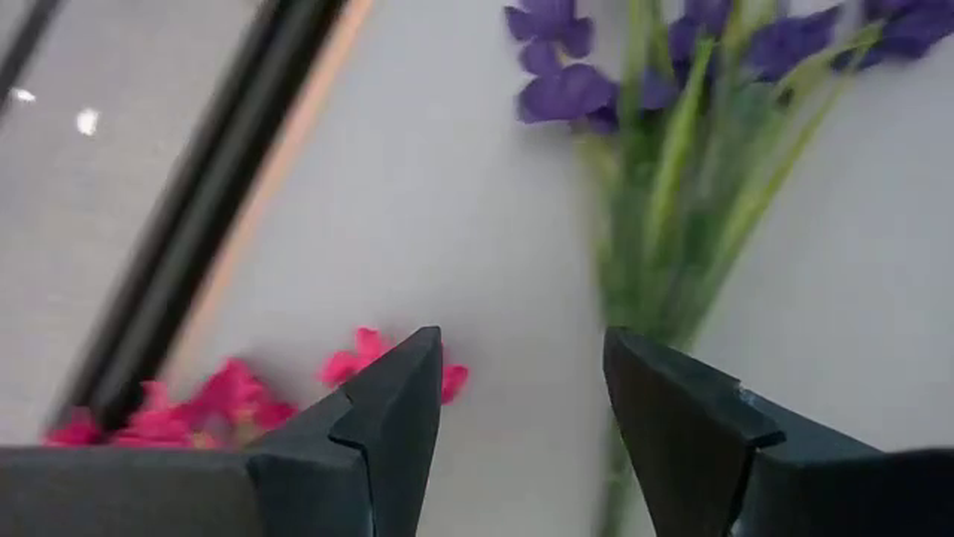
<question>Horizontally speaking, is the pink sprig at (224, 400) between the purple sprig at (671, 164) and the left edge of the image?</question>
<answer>yes</answer>
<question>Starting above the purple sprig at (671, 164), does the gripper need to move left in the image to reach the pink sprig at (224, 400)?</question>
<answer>yes</answer>
